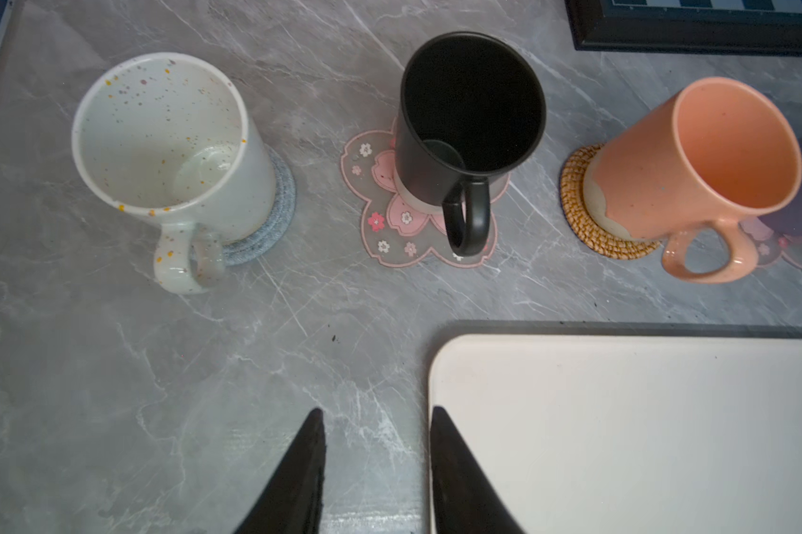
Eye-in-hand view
**Question:** Horizontally speaking, is the pink flower coaster near (x=403, y=235) right of the tool tip?
**Answer:** yes

**Question:** Fingertip proximity: the speckled white mug or the grey-blue knitted coaster near (x=248, y=248)?
**Answer:** the grey-blue knitted coaster

**Question:** Please find the distance between the straw coaster near (x=612, y=246) and the gripper's fingertips.
**Answer:** 29.0cm

**Question:** Suppose you drive the end effector forward by 42cm. Would you still come up short of the pink flower coaster near (x=403, y=235)?
**Answer:** no

